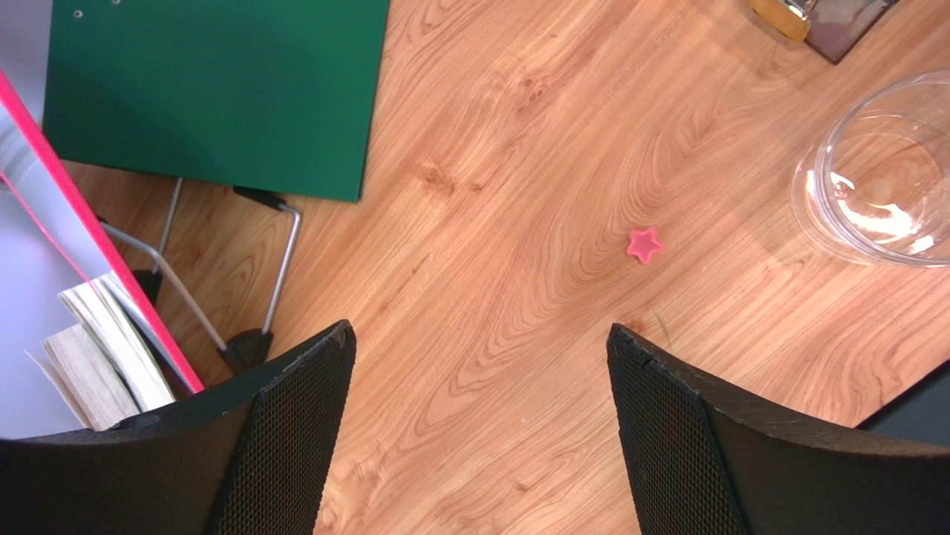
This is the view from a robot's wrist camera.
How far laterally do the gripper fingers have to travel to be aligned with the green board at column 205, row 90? left 22.3 cm
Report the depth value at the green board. 38.3 cm
